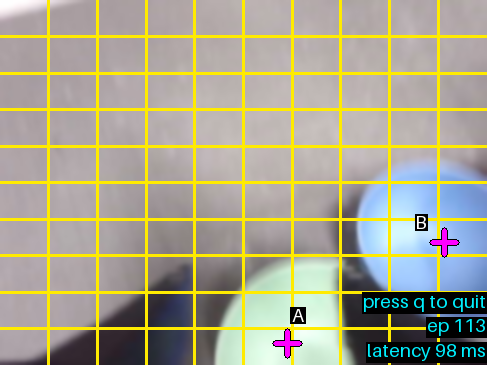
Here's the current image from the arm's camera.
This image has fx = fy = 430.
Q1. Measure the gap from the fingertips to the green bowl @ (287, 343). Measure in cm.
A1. My estimate: 27.2 cm.

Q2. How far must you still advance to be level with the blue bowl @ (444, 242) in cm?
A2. 27.7 cm forward.

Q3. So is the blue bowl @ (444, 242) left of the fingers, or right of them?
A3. Right, no doubt.

